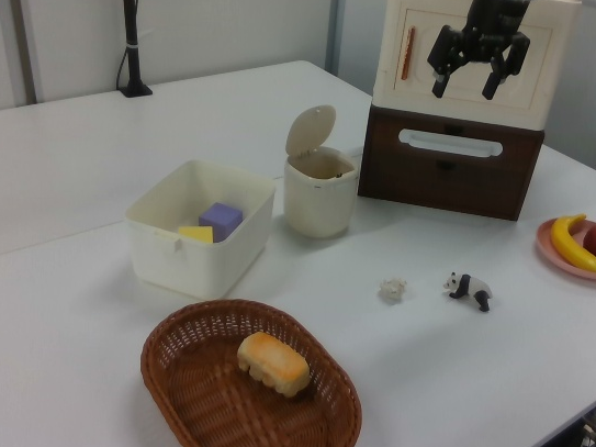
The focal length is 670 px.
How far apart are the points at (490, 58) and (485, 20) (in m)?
0.076
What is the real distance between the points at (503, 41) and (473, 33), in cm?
5.5
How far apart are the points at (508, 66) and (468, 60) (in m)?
0.092
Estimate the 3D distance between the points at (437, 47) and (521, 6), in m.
0.125
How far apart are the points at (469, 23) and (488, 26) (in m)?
0.032
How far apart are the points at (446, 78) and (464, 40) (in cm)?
6.1
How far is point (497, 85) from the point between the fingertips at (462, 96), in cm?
5.5
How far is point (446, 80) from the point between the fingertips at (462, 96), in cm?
5.8
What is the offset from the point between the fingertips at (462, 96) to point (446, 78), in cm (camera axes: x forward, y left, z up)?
-4.7, 3.4, 1.7
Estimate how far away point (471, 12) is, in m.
0.941
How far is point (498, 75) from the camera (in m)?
1.017
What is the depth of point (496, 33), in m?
0.928
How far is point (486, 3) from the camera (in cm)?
91.3
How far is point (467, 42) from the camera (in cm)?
95.2
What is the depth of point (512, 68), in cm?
101.4
